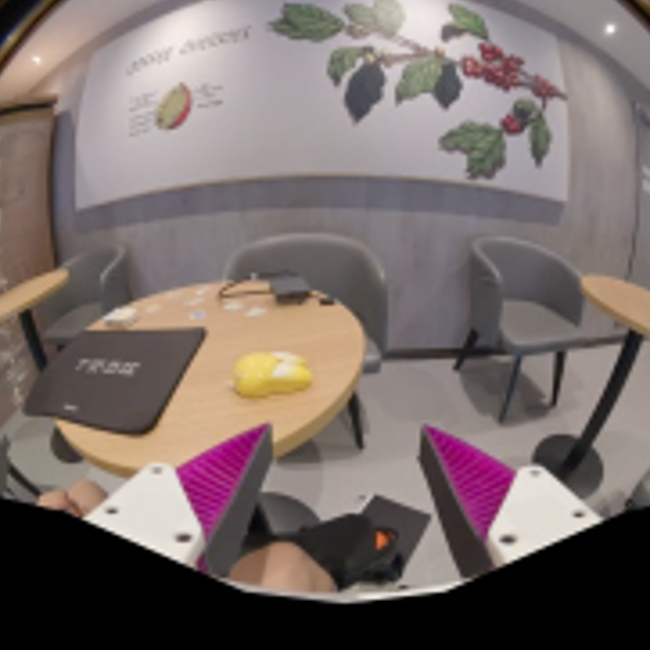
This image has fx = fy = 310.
**Which object lies further away from the lens, pixel <91, 278> or pixel <332, 371>?
A. pixel <91, 278>
B. pixel <332, 371>**
A

**the depth at pixel <350, 299>?
A. 0.84 meters
B. 1.35 meters**
B

**Can you tell how far pixel <371, 170> is from the camera?
A. 0.73 meters
B. 1.36 meters**
B

**Estimate the distance from the camera to pixel <188, 91>.
A. 2.43 meters
B. 5.22 meters
C. 0.53 meters
D. 1.13 meters**
D

**Using depth, how far is pixel <368, 436> from pixel <350, 299>?
A. 1.24 meters
B. 0.63 meters**
B

**Pixel <368, 436> — depth?
A. 1.37 meters
B. 2.33 meters**
A

**How far does the camera sit from pixel <98, 181>?
A. 1.34 meters
B. 2.06 meters
C. 3.18 meters**
A

